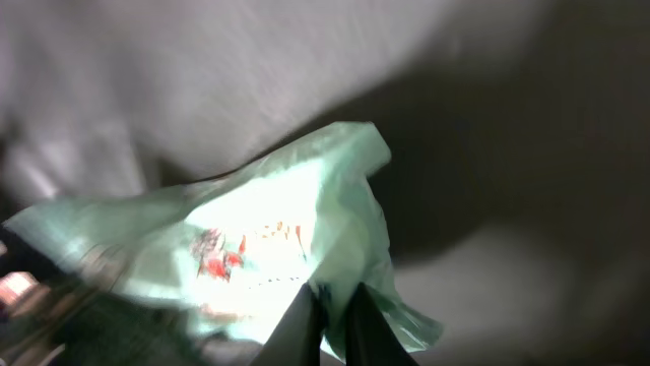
Query: What is the depth value of pixel (145, 160)?
A) 0.123 m B) 0.226 m C) 0.067 m D) 0.036 m
Result: A)
Query: Distance of pixel (582, 20) from the lens?
A) 0.020 m B) 0.032 m C) 0.052 m D) 0.083 m
Result: D)
Query: Which one is closer up, pixel (51, 176) or pixel (490, 50)?
A) pixel (490, 50) B) pixel (51, 176)
Result: A)
Query: How far would I have to move to get from pixel (145, 160) to pixel (443, 342) in a straight line?
A) 0.481 m B) 0.136 m C) 0.207 m D) 0.315 m
Result: B)
